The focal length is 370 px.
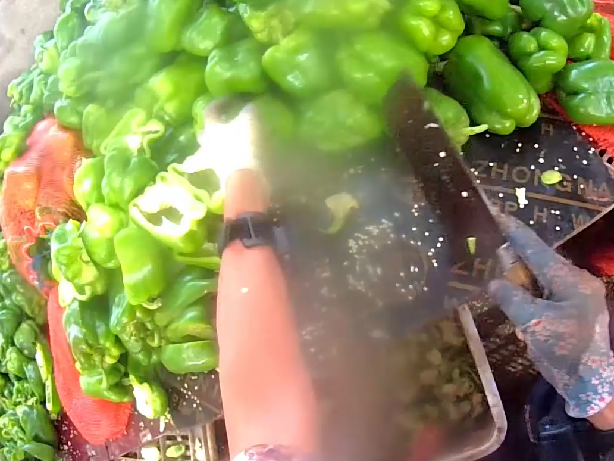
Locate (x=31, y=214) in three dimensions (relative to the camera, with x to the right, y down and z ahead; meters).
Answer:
(-0.559, -0.040, 0.583)

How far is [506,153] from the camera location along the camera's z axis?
0.40 meters

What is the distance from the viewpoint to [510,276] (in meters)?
0.24

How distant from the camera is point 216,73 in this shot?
17.20 inches

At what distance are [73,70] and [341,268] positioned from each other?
0.62 metres

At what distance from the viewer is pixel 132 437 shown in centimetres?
51.0

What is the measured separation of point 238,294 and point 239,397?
80mm

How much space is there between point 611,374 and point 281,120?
45.9 centimetres

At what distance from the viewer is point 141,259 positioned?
0.43m

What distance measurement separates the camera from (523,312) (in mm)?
217

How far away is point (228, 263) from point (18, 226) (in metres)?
0.61

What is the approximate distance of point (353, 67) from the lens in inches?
15.28

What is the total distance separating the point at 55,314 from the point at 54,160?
0.999 feet

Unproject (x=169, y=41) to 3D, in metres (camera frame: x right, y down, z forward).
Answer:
(-0.203, -0.272, 0.450)

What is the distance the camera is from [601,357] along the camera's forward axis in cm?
18.0

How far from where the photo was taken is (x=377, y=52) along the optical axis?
0.37 m

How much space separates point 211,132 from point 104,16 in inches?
12.99

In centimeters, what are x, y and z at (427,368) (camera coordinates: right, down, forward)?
(21.6, 25.0, 60.7)
